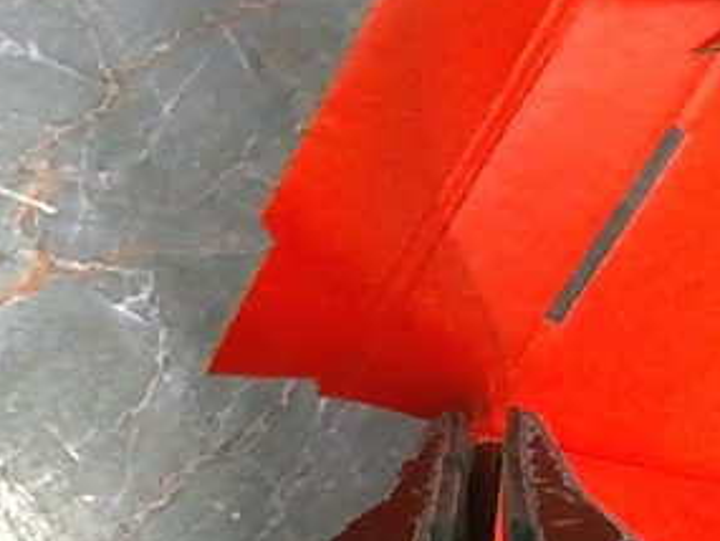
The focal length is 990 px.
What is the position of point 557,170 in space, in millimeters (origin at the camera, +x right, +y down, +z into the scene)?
(29, -15, 144)

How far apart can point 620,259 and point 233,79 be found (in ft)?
0.31

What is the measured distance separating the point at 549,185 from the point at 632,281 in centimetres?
2.8

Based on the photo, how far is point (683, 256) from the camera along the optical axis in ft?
0.54

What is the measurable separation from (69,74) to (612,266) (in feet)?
0.38

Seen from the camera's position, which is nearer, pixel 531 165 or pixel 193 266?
pixel 531 165

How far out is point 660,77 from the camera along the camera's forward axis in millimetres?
141

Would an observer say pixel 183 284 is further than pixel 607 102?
Yes

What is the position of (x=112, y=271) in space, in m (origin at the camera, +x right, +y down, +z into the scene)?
(-0.049, 0.001, 0.206)

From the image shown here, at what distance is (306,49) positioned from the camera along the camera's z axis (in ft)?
0.70

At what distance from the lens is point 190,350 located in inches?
8.21

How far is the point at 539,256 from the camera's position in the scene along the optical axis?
0.497 feet

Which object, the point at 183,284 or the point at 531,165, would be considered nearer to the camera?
the point at 531,165

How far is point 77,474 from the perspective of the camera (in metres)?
0.20

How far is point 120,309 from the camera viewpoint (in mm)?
206

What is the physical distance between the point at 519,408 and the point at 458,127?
4.4 cm

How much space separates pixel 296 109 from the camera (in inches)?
8.42

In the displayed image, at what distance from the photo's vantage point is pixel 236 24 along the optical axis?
0.21m

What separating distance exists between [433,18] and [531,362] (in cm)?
6.0

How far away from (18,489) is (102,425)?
1.9 cm

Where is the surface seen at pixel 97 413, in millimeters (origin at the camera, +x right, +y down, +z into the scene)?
(-52, 29, 205)
